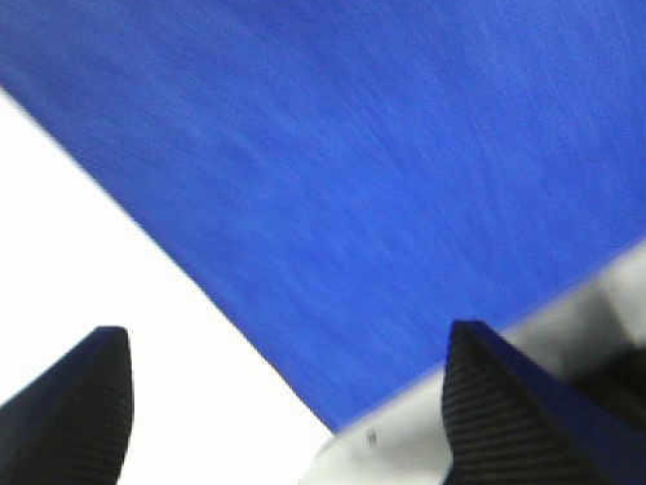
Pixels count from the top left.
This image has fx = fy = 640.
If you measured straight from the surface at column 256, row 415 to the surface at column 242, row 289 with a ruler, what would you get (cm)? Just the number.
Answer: 6.4
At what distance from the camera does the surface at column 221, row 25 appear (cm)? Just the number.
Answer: 20.0
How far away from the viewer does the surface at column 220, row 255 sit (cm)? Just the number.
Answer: 23.9
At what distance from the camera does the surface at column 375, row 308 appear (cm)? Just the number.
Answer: 26.7
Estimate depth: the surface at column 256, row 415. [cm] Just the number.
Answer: 27.9
